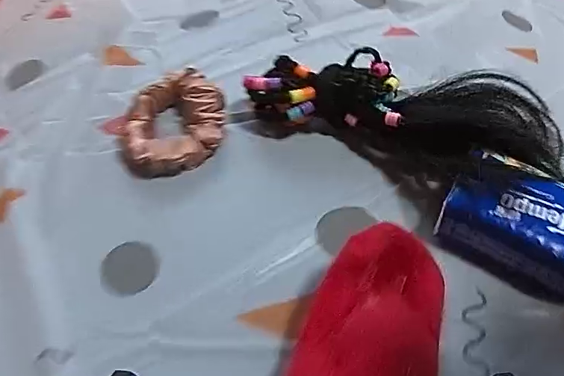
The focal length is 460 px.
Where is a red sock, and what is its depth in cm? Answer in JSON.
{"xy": [367, 351], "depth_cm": 14.2}
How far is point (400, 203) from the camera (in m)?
0.219
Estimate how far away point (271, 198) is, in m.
0.217
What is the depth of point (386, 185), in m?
0.225
